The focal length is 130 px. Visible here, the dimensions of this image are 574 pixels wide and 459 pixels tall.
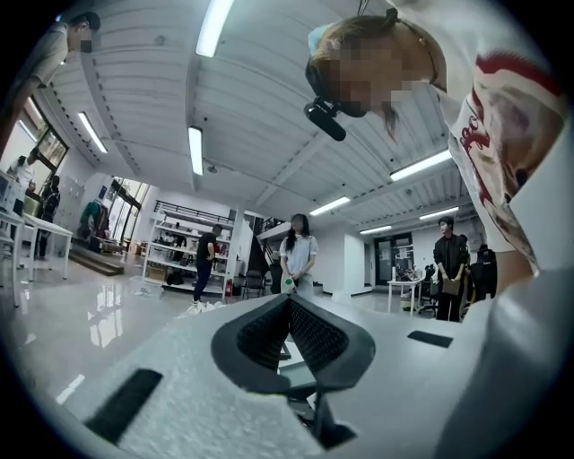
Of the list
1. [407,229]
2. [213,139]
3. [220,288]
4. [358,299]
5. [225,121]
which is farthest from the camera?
[407,229]

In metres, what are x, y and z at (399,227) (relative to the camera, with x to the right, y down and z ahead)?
(4.380, -0.048, 4.409)

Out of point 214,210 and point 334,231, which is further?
point 214,210

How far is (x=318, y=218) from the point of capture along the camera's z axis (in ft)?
16.227

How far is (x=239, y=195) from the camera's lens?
160.06 inches

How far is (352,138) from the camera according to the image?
70.83 inches

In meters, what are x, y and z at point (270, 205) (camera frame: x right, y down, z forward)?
(-0.575, -0.771, 4.507)

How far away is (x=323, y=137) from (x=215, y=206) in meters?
7.839

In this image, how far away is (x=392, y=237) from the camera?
210.30 inches

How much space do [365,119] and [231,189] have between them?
3.560 metres

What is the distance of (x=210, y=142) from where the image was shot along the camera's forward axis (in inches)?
81.17

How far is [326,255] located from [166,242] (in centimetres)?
538.4

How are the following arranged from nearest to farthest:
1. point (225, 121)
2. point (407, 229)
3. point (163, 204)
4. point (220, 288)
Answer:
1. point (225, 121)
2. point (220, 288)
3. point (407, 229)
4. point (163, 204)

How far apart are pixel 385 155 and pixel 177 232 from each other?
491.4 centimetres

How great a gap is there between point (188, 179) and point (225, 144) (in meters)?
1.922

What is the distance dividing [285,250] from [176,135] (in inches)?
111.97

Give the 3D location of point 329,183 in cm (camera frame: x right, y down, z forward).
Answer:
(99.3, -106.7, 302.4)

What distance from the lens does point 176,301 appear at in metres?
1.992

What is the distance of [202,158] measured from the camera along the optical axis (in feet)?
6.523

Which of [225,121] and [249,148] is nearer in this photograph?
[225,121]

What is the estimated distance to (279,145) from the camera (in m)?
2.146

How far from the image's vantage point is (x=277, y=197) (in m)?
3.958

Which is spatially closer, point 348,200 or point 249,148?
point 249,148
